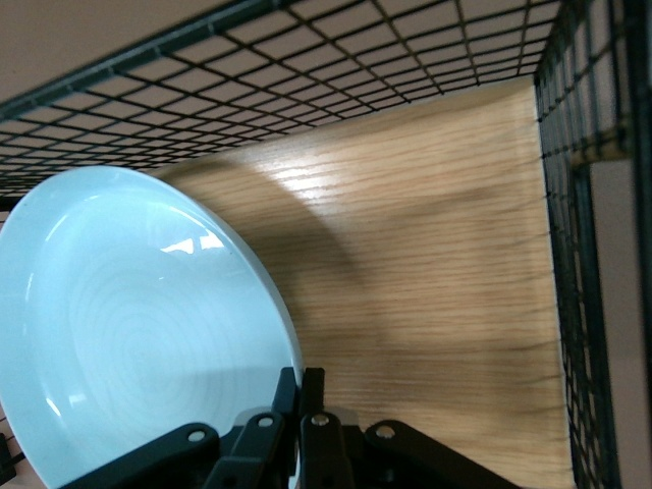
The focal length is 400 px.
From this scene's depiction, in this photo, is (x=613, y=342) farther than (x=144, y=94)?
Yes

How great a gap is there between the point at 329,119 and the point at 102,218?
114 mm

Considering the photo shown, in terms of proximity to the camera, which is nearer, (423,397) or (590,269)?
(590,269)

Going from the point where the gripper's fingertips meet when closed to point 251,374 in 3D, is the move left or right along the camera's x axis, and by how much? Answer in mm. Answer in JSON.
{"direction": "left", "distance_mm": 23}

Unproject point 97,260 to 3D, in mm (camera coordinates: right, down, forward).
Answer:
(-112, 7, 190)

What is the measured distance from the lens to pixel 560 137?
0.109 m

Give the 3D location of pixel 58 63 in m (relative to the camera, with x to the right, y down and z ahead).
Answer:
(-0.306, -0.207, 0.443)

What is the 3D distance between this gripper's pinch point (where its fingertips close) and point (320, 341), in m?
0.024

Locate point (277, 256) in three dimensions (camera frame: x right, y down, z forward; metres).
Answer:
(-0.023, 0.005, 0.181)

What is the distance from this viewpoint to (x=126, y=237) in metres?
0.181

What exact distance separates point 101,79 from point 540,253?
14.0cm

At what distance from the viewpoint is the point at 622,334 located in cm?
16.1

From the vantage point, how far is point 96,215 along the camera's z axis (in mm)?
181

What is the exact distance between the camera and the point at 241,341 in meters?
0.172

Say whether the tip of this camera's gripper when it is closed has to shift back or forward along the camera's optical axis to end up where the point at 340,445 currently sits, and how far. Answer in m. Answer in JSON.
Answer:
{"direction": "back", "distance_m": 0.061}

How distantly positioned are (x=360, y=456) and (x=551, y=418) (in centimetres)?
8.4

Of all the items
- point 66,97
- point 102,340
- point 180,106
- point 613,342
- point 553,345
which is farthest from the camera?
point 102,340

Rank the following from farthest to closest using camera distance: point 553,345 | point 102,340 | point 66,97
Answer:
point 102,340
point 553,345
point 66,97

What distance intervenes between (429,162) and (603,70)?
0.072m

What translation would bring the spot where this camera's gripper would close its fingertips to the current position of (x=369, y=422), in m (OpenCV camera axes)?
(0.029, 0.020, 0.014)

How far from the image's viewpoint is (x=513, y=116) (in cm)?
13.4

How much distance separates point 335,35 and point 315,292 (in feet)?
0.379

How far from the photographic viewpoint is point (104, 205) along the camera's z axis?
178 millimetres

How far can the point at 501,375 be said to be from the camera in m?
0.151

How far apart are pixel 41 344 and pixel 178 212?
0.118m

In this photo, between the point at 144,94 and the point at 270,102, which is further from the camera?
the point at 270,102

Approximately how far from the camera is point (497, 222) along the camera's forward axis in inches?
5.60
